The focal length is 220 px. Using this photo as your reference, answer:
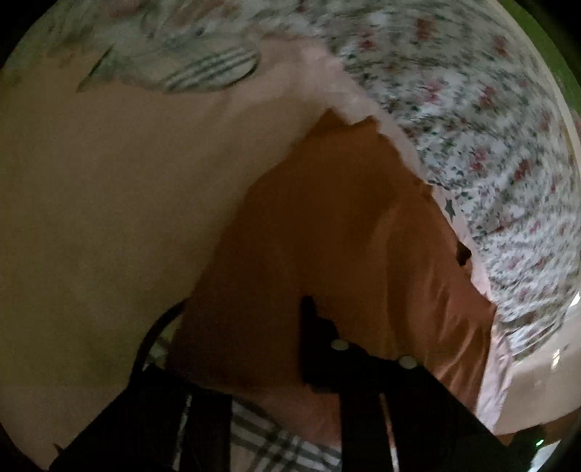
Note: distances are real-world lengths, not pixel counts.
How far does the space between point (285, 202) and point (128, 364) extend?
0.129 meters

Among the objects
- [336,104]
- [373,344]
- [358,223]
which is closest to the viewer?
[373,344]

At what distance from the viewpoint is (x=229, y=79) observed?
171 millimetres

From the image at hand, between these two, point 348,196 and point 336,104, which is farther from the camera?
point 336,104

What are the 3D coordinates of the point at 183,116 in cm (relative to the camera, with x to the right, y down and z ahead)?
(-8.0, -9.9, 14.1)

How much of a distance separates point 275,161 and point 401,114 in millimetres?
290

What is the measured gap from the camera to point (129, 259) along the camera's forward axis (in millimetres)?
97

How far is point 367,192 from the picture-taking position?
6.60 inches

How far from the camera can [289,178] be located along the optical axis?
5.65 inches

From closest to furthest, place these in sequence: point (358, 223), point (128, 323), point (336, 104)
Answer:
1. point (128, 323)
2. point (358, 223)
3. point (336, 104)

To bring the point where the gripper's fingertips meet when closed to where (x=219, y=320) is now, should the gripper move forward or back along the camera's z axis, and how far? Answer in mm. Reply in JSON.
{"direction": "back", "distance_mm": 33}

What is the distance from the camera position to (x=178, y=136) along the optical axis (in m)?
0.134

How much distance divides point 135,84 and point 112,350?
20.5 cm

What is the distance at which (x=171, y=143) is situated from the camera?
0.130 metres

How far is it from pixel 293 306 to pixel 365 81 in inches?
14.49

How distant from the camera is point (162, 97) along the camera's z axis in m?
0.137

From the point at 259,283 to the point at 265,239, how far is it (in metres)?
0.025

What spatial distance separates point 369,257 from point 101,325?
164 millimetres

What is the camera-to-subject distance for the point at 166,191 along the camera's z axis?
119mm

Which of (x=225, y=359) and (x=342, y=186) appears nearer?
(x=225, y=359)

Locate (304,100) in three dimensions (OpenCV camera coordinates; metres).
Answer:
(0.020, -0.152, 0.203)

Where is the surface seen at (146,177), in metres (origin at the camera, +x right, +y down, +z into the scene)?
(-0.086, -0.041, 0.115)

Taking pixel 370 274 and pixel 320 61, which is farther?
pixel 320 61

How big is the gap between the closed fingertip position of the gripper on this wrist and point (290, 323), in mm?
28

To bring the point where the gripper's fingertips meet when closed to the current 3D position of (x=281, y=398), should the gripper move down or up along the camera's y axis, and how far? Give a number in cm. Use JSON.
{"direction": "down", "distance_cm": 3.6}

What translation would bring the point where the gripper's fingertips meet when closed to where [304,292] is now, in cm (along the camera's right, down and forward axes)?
(1.0, -0.9, -1.4)

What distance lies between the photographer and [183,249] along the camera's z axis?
0.114 m
